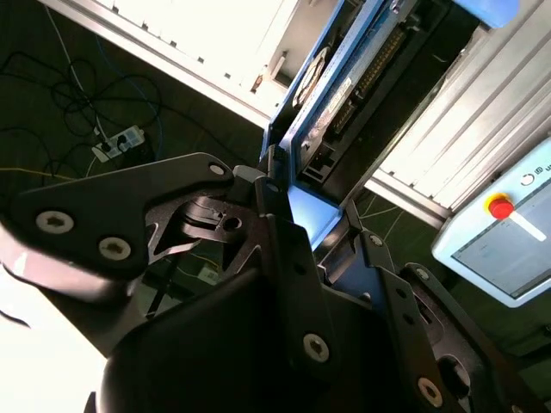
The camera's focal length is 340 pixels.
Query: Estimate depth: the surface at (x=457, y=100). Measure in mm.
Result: Around 455 millimeters.
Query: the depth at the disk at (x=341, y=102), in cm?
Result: Estimated at 12.5 centimeters.
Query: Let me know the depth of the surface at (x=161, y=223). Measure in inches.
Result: It's roughly 3.7 inches from the lens.
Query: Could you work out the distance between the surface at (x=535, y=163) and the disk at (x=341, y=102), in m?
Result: About 0.467 meters, straight-line.
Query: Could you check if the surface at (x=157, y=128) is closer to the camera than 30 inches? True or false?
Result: False
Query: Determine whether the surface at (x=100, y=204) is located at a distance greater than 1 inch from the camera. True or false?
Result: True
